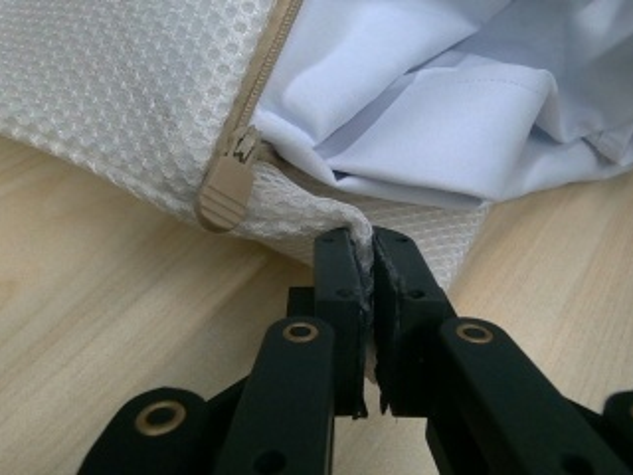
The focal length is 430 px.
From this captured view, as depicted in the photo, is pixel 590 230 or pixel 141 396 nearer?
pixel 141 396

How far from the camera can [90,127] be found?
92 mm

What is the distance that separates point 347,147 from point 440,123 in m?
0.023

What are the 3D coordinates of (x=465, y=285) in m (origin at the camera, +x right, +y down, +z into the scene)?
(0.050, 0.016, 0.143)

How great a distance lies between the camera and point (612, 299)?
14.9 centimetres

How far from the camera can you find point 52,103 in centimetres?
10.8

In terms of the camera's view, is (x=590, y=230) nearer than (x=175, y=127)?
No

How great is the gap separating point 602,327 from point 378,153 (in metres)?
0.106

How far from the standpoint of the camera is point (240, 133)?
8.3 centimetres

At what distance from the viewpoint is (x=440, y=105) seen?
0.351ft

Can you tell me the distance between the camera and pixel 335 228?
93 mm

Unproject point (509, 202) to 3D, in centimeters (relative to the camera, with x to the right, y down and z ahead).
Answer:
(7.4, -1.3, 16.2)

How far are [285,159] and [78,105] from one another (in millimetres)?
51

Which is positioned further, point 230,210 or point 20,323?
point 20,323

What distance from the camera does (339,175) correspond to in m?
0.104

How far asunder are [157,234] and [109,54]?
0.057 meters

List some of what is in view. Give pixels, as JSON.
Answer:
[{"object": "mesh laundry bag", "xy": [99, 90]}]

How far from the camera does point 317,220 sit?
0.092 m
